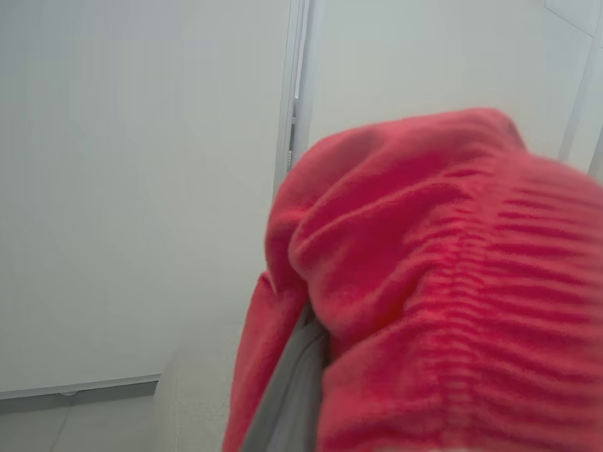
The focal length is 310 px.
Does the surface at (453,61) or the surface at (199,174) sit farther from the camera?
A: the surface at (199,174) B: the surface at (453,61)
B
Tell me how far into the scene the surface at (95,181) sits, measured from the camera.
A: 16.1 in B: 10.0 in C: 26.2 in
C
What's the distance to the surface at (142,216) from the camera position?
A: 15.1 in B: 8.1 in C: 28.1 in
C
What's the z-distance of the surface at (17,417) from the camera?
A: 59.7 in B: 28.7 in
B
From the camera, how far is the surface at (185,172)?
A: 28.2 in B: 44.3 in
A
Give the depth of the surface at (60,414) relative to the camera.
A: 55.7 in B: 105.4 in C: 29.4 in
C
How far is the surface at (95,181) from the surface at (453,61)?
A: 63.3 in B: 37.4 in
B
